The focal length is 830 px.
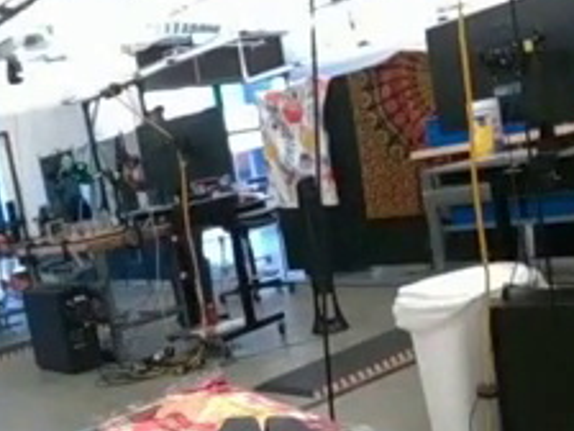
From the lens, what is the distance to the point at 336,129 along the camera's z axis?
17.051 feet

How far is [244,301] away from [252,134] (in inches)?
52.38

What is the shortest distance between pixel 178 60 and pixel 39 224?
1.37 metres

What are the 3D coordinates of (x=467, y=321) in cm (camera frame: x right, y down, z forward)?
(52.9, 32.2, 252.7)

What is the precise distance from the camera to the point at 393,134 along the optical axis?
5104mm

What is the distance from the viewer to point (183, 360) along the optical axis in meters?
4.28

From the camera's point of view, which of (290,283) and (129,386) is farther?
(290,283)

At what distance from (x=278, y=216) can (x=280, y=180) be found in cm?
22.0

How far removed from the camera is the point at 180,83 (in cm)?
548.8

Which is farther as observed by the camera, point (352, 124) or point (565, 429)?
point (352, 124)

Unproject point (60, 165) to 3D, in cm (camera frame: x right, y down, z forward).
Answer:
(-143.8, -31.3, 517.4)

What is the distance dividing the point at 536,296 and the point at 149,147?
8.589 feet

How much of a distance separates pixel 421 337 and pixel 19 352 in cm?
330.3

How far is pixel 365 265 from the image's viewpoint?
519.0 centimetres

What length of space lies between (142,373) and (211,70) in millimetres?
2189

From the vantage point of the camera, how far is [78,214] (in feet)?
16.58

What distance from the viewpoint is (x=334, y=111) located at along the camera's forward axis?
17.059ft

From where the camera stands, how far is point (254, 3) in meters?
5.54

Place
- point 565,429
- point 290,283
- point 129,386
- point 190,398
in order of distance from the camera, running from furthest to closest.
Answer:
point 290,283 > point 129,386 > point 565,429 > point 190,398

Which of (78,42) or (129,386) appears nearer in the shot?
(129,386)

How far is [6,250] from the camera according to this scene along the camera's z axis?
15.807 feet

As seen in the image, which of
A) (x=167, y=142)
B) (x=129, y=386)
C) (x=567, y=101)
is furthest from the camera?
(x=167, y=142)

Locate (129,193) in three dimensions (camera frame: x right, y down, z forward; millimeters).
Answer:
(-882, -117, 4579)
